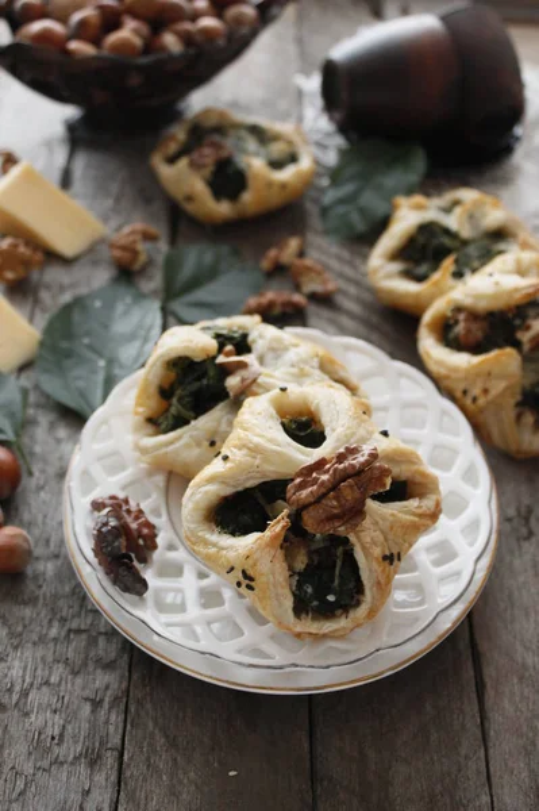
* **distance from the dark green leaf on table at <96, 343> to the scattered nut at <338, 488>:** 19.9 cm
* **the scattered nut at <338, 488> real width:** 2.7 cm
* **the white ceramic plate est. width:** 16.5 cm
